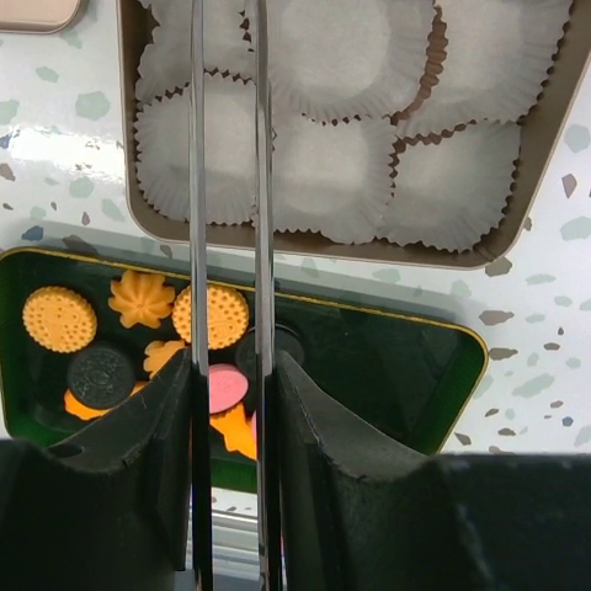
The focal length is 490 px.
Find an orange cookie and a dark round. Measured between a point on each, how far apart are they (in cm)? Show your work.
Orange cookie: at (60, 319), depth ≈ 31.4 cm
Dark round: at (101, 376), depth ≈ 32.2 cm
Offset across the image ≈ 4.5 cm
Depth offset = 32.2 − 31.4 = 0.8 cm
Distance = √(offset across the image² + depth offset²) = √(4.5² + 0.8²) = 4.6 cm
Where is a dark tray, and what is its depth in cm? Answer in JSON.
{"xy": [405, 372], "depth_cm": 33.3}
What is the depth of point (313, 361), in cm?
33.3
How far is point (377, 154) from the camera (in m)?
0.238
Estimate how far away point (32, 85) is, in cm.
25.6
